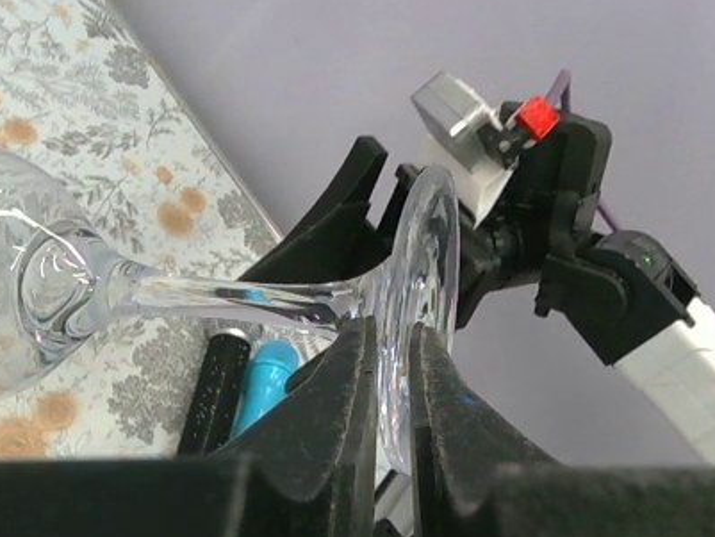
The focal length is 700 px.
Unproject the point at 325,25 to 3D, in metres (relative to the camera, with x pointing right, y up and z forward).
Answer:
(-0.034, 0.260, 0.748)

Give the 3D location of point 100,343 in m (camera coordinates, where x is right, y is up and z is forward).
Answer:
(-0.214, -0.062, 0.598)

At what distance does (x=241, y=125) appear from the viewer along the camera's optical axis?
2.764ft

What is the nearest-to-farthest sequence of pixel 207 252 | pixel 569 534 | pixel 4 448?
pixel 569 534 < pixel 4 448 < pixel 207 252

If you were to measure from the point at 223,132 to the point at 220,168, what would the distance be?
65mm

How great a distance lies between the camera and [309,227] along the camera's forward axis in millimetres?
415

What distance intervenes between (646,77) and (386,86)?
26.8 centimetres

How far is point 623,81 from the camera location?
0.607 meters

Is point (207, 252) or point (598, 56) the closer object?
point (598, 56)

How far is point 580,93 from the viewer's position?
0.634 meters

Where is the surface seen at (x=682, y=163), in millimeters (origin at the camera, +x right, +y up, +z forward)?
(293, 95, 611)

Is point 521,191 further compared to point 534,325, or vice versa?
point 534,325

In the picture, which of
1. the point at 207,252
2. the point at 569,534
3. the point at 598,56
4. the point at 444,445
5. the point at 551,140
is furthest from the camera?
the point at 207,252

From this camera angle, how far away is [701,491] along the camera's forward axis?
1.26 inches

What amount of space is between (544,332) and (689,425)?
1.150 ft

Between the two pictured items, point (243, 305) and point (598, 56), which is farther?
point (598, 56)

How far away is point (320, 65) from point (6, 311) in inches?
25.27

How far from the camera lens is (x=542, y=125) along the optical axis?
0.351 metres

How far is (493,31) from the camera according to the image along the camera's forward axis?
665 millimetres

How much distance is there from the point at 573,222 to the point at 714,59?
271 mm

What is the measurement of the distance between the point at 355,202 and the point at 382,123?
365mm

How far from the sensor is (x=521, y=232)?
16.98 inches

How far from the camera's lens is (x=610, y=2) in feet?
1.918
